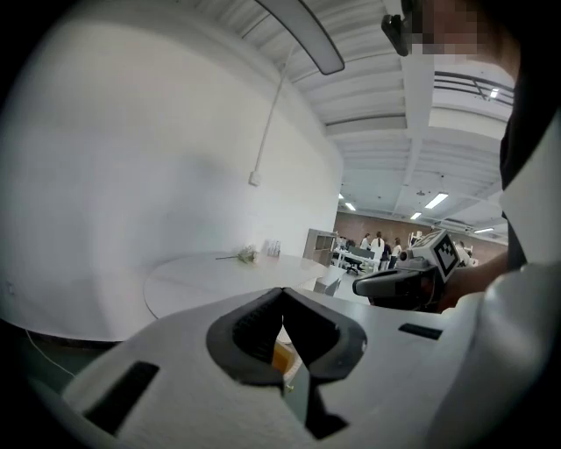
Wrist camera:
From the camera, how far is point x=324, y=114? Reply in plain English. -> The estimated depth of point x=324, y=114 from the camera is 1.55 m.
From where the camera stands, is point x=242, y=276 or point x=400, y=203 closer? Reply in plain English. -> In the comparison between point x=242, y=276 and point x=400, y=203, the closer to the camera is point x=242, y=276.
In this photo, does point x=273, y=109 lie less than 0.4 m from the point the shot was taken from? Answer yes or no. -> no
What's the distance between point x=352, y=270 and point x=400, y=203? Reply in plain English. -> A straight line from point x=352, y=270 to point x=400, y=203 would be 2.96 m long.
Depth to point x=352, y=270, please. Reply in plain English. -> From the look of it, point x=352, y=270 is 4.48 m from the camera.
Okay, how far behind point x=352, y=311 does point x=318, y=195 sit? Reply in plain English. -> The additional distance from the camera to point x=318, y=195, beyond point x=352, y=311, is 1.80 m.
